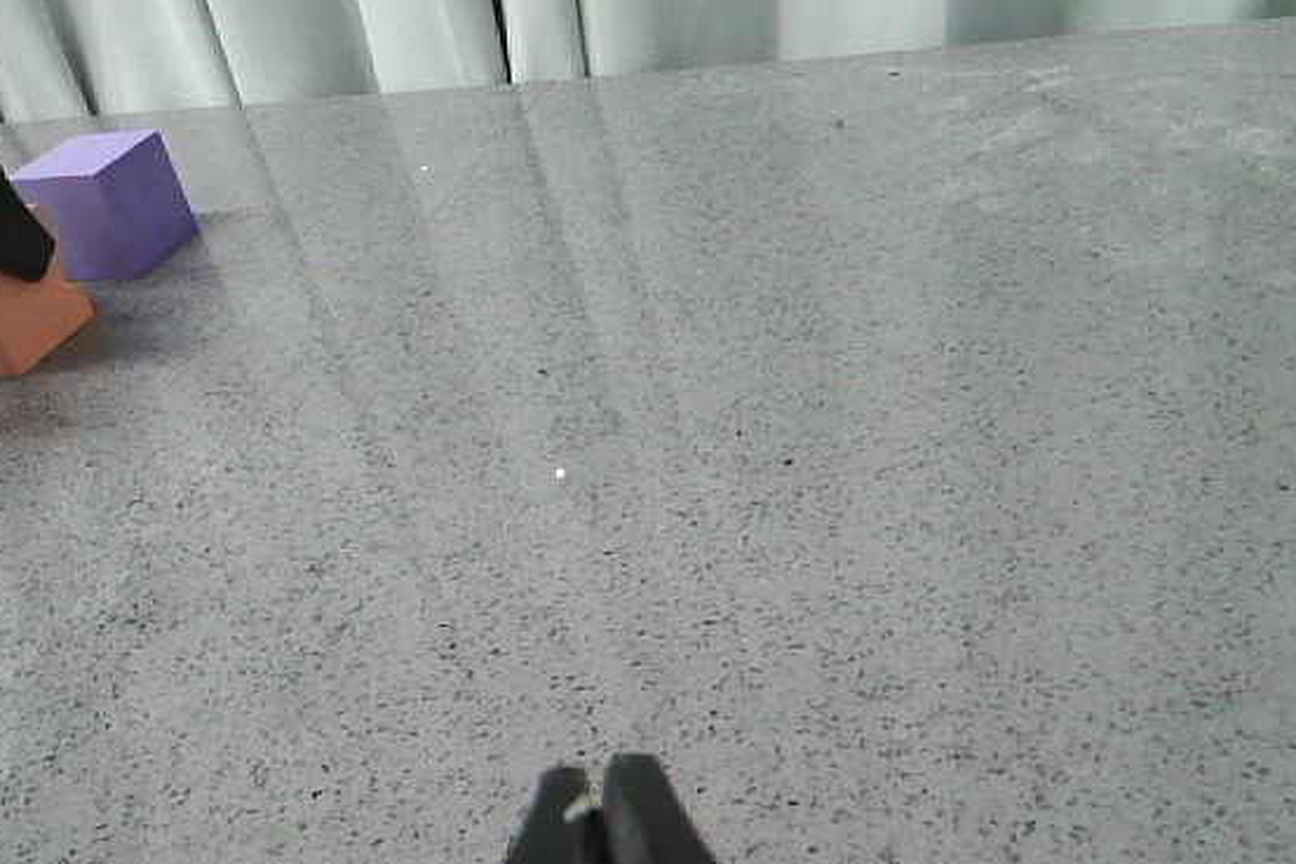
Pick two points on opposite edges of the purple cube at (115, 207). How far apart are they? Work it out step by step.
True size ≈ 8.4 cm
Edge pixels: (73, 136), (150, 265)
Size in pixels = √((150 − 73)² + (265 − 136)²) = 150 px
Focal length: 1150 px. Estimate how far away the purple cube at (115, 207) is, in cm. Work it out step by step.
Distance from the camera = focal length × true size ÷ size in pixels = 1150 × 8.4 ÷ 150 = 64.4 cm
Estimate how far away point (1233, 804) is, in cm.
27.0
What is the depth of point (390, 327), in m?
0.536
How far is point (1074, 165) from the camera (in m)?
0.538
